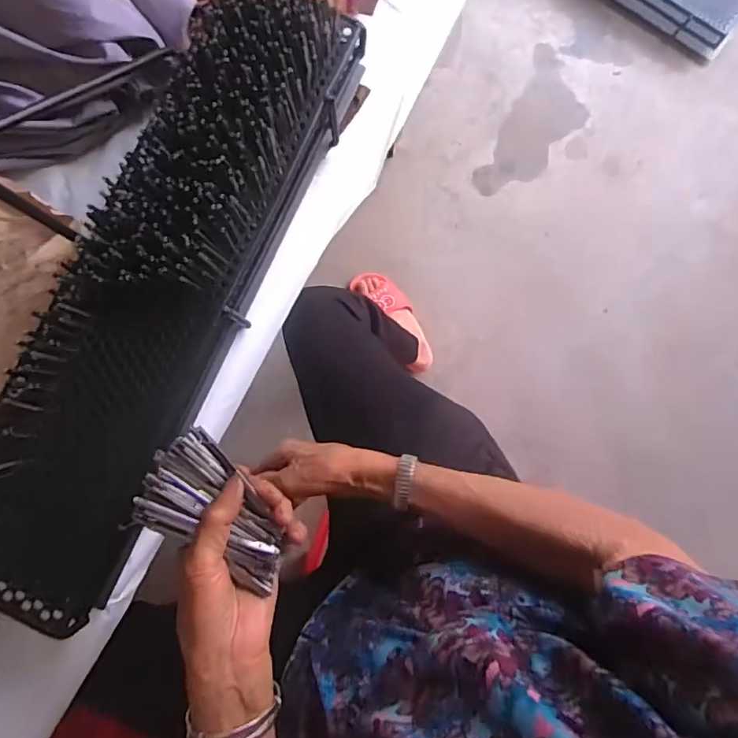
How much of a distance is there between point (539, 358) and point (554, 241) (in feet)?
0.869

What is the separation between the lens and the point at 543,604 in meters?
0.425

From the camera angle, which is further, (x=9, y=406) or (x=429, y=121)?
(x=429, y=121)

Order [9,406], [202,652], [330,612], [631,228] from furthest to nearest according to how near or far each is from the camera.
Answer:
[631,228] > [330,612] > [9,406] > [202,652]

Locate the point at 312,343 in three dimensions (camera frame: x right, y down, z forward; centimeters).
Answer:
(-7.1, -3.3, 64.0)

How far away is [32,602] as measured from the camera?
442 millimetres

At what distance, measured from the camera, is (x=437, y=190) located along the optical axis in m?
1.127

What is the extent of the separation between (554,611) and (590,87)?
120.5 cm

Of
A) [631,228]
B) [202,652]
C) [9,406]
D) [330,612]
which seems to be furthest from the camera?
[631,228]

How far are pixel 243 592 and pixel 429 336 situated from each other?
2.741 ft

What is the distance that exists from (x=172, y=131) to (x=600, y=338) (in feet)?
3.223

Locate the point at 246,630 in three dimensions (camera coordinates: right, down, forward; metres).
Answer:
(-0.082, 0.173, 0.354)

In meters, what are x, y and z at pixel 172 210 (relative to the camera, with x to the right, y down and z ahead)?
(-0.163, -0.133, 0.416)

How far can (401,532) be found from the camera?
576mm

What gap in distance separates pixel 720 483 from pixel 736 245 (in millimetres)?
530

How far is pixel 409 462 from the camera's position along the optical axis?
0.481m

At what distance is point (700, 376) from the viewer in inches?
46.11

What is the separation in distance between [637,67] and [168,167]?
3.971ft

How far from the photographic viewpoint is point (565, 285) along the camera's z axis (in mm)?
1133

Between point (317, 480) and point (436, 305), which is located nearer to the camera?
point (317, 480)

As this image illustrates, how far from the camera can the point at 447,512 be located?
465 mm

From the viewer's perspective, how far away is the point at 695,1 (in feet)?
3.666

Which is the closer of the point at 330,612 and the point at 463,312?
the point at 330,612
